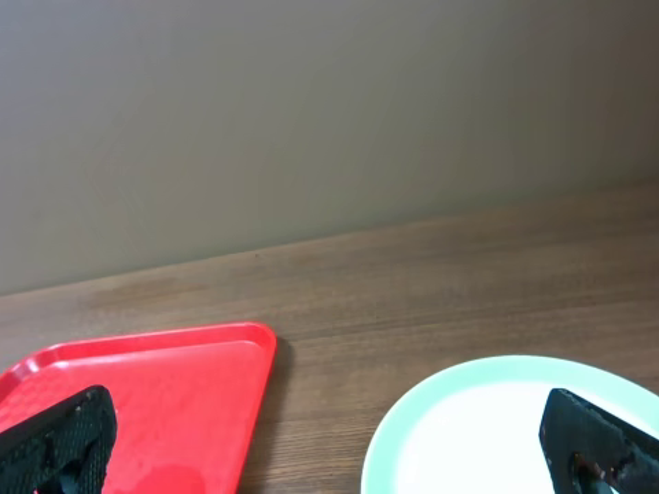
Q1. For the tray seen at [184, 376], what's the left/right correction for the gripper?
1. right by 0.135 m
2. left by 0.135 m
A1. 2. left by 0.135 m

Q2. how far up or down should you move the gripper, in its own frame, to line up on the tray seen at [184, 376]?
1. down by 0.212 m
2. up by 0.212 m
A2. 1. down by 0.212 m

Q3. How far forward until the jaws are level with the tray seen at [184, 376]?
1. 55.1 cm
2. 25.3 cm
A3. 2. 25.3 cm

